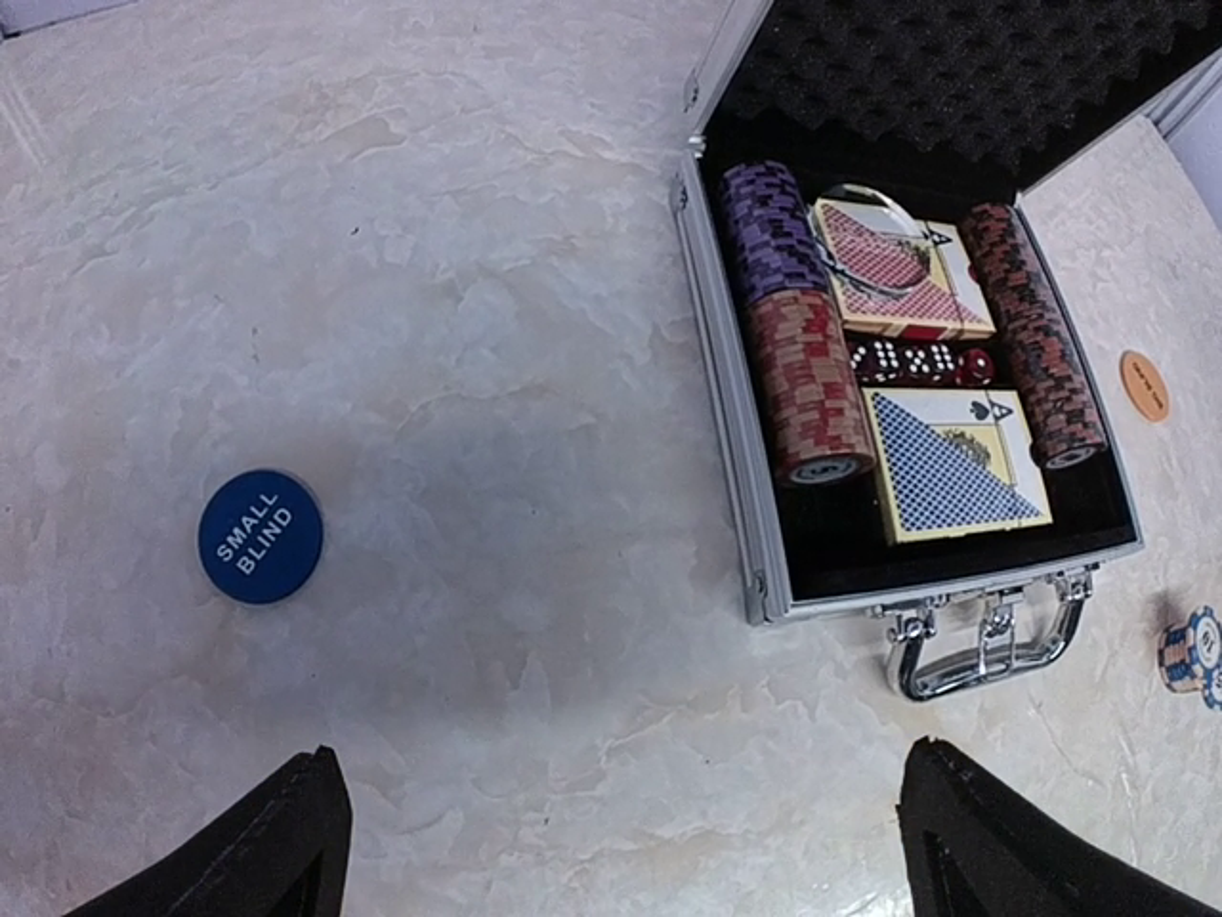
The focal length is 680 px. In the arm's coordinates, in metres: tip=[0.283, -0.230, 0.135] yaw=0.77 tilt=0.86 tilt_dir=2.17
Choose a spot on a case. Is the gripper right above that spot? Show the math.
Case: at (948, 106)
Where the gripper would land: (545, 756)
Gap right in the image ≈ 0.175 m
Gap up in the image ≈ 0.265 m
Image right, in the arm's axes = (cos(yaw), sin(yaw)) = (cos(0.77), sin(0.77)) = (0.718, 0.696)
Image up, in the arm's axes = (-sin(yaw), cos(yaw)) = (-0.696, 0.718)
Move = gap right × image right + gap up × image up = 0.175 × (0.718, 0.696) + 0.265 × (-0.696, 0.718) = (-0.059, 0.312) m
Goal = tip + move = (0.283, -0.230) + (-0.059, 0.312) = (0.224, 0.082) m
Length of the move = √((-0.059)² + 0.312²) = 0.318 m
Lined up (within 0.02 m)? 0.318 ≥ 0.02, so no
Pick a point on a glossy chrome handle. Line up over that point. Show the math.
Glossy chrome handle: at (999, 658)
Where the gripper would land: (545, 756)
Gap right in the image ≈ 0.181 m
Gap up in the image ≈ 0.024 m
Image right, in the arm's axes = (cos(yaw), sin(yaw)) = (cos(0.77), sin(0.77)) = (0.718, 0.696)
Image up, in the arm's axes = (-sin(yaw), cos(yaw)) = (-0.696, 0.718)
Move = gap right × image right + gap up × image up = 0.181 × (0.718, 0.696) + 0.024 × (-0.696, 0.718) = (0.113, 0.143) m
Goal = tip + move = (0.283, -0.230) + (0.113, 0.143) = (0.396, -0.087) m
Length of the move = √(0.113² + 0.143²) = 0.182 m
Lined up to begin with (within 0.02 m)? 0.182 ≥ 0.02, so no
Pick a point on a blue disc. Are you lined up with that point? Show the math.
Blue disc: at (260, 526)
Where the gripper would land: (545, 756)
Gap right in the image ≈ -0.105 m
Gap up in the image ≈ 0.075 m
Image right, in the arm's axes = (cos(yaw), sin(yaw)) = (cos(0.77), sin(0.77)) = (0.718, 0.696)
Image up, in the arm's axes = (-sin(yaw), cos(yaw)) = (-0.696, 0.718)
Move = gap right × image right + gap up × image up = -0.105 × (0.718, 0.696) + 0.075 × (-0.696, 0.718) = (-0.128, -0.019) m
Goal = tip + move = (0.283, -0.230) + (-0.128, -0.019) = (0.155, -0.249) m
Length of the move = √((-0.128)² + (-0.019)²) = 0.129 m
Lined up (within 0.02 m)? 0.129 ≥ 0.02, so no
